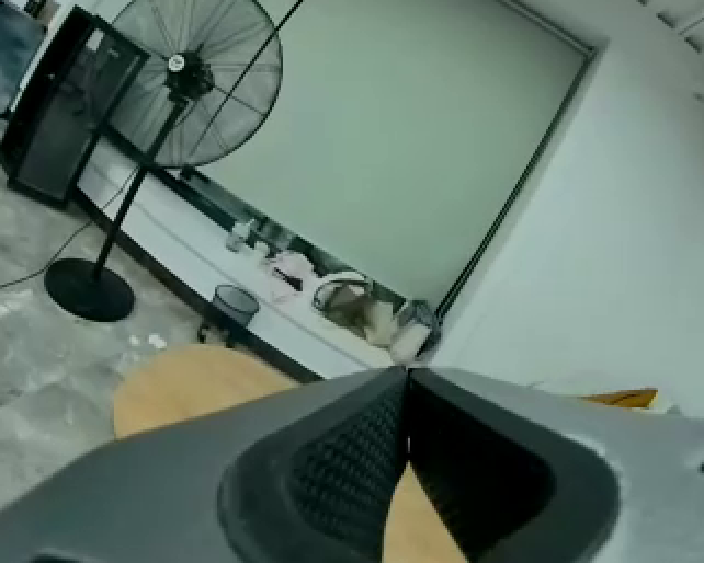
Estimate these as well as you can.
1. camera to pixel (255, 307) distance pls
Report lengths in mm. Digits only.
1649
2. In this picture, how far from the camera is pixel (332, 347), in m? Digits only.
1.699
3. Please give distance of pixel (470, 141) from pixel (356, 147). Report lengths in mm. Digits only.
649
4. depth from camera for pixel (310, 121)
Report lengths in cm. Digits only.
171.8
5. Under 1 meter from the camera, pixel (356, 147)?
no
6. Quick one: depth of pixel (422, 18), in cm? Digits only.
152.4
